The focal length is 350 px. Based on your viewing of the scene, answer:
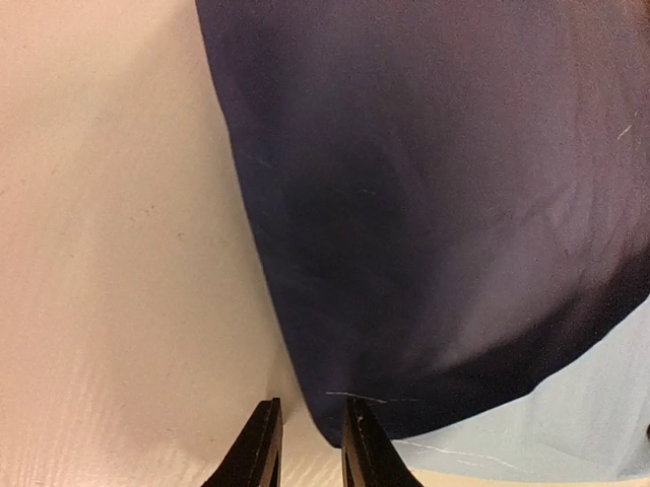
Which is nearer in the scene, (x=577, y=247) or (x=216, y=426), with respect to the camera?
(x=216, y=426)

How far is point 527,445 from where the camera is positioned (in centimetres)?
12.8

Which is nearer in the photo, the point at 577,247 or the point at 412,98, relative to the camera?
the point at 412,98

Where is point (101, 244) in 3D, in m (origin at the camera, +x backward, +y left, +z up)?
(-0.082, 0.059, -0.002)

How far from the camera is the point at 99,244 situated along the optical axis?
82mm

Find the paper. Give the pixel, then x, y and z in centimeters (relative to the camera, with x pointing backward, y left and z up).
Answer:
(427, 203), at (-10.5, -3.5, 1.1)

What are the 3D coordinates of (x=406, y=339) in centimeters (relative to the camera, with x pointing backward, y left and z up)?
(-10.4, -2.9, -3.2)

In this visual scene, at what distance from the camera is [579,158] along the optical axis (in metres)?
0.125

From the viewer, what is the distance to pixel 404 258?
4.07 inches

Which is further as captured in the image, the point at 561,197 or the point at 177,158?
the point at 561,197

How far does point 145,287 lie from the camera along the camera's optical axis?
0.086 m

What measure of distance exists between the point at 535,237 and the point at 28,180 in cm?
17.5

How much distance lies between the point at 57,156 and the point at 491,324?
15.2cm

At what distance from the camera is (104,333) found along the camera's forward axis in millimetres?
83

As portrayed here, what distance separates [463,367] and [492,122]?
90 millimetres

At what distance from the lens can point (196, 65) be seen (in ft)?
0.281

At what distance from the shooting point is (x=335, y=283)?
0.098m

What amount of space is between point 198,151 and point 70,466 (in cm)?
11.5
